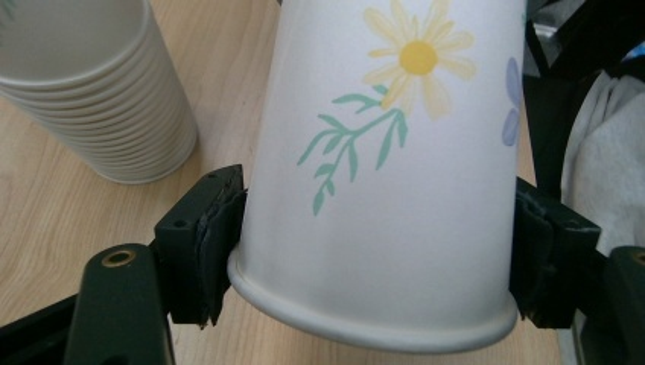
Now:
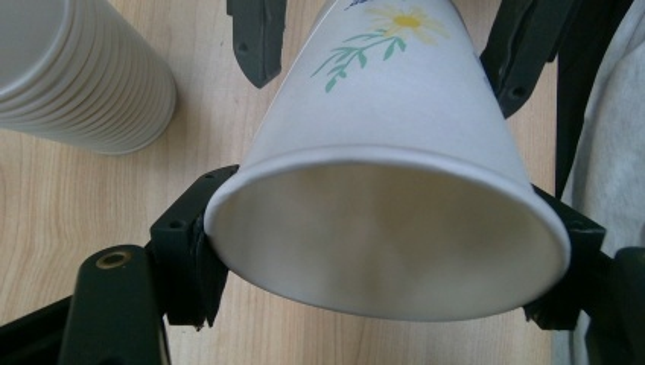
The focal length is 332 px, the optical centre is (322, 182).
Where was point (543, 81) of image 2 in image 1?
[521, 157]
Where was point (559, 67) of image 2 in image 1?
[533, 148]
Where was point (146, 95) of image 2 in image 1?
[174, 126]
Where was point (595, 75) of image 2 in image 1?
[564, 156]
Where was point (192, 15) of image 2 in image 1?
[222, 80]
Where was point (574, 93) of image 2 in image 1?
[549, 169]
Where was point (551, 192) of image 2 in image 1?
hidden
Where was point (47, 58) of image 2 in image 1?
[115, 63]
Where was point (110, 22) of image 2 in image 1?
[165, 56]
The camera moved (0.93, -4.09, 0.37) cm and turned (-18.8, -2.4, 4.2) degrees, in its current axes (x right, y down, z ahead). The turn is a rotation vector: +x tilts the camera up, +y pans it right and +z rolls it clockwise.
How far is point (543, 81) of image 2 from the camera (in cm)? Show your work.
In image 1: (521, 157)
Lens distortion: small
With the camera's turn undone = (521, 157) rotated by (18.8, 2.4, -4.2) degrees = (554, 20)
Disparity in y = 20 - 81 = -61 px
Pixels from centre = 20 - 182 = -162 px
Depth = (focal length · move down - pixels from centre · move ahead) / disparity = (332 · (-4.09) - (-162) · 0.37) / (-61) = (-1357.88 - (-59.94)) / (-61) = -1297.94 / (-61) = 21.3 cm
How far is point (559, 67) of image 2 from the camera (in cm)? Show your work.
In image 1: (533, 148)
Lens distortion: small
With the camera's turn undone = (533, 148) rotated by (18.8, 2.4, -4.2) degrees = (569, 8)
Disparity in y = 8 - 67 = -59 px
Pixels from centre = 8 - 182 = -174 px
Depth = (focal length · move down - pixels from centre · move ahead) / disparity = (332 · (-4.09) - (-174) · 0.37) / (-59) = (-1357.88 - (-64.38)) / (-59) = -1293.5 / (-59) = 21.9 cm
